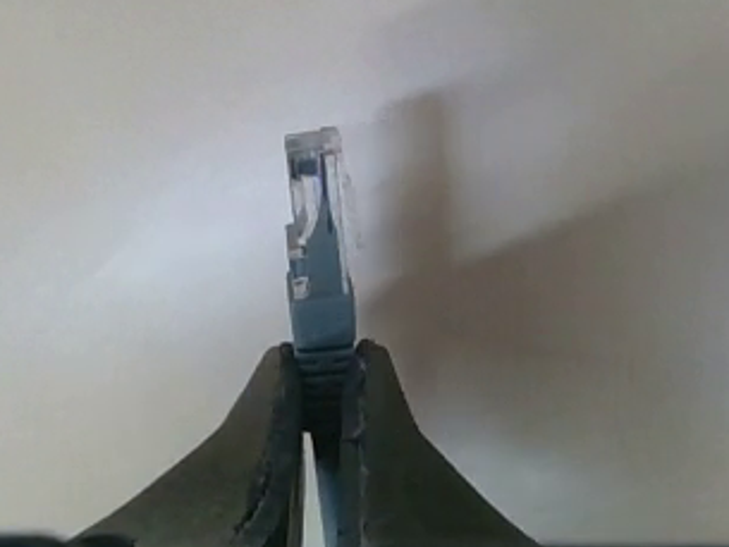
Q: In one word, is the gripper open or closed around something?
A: Closed
Q: How far is the surface at 144,500 to the grey-blue plug located at 319,240? Give it in centimeters. Spell it out.
A: five centimetres
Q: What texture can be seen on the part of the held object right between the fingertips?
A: Horizontal ridges
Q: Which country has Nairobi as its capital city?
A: Kenya
Q: Find the distance between the surface at 598,91 and the camera. Give it in centimeters. Spell it out.
A: fourteen centimetres
Q: The surface at 216,378 and the grey-blue plug located at 319,240: which is further from the camera?
A: the surface at 216,378
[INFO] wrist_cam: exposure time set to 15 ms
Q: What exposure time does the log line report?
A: 15 ms
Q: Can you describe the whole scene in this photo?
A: Two dark gripper fingers come up from the bottom of the picture and pinch a grey-blue cable connector with a clear plastic end. Behind it is a plain, pale surface, with a soft shadow falling to the right.
